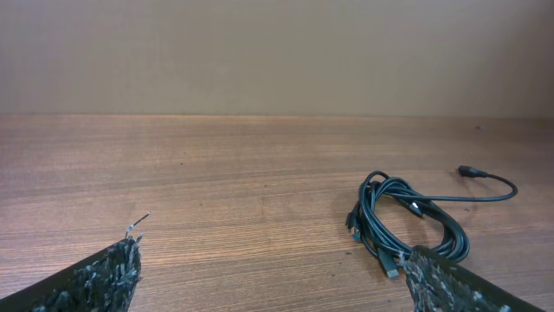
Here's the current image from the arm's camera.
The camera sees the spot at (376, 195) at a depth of 37.6 centimetres.
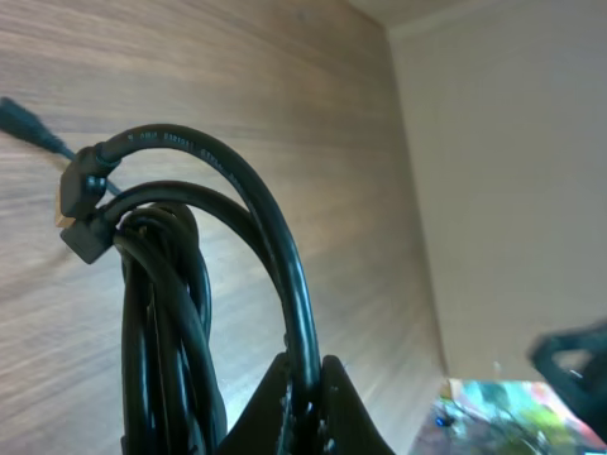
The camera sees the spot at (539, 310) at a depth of 80.0 centimetres.
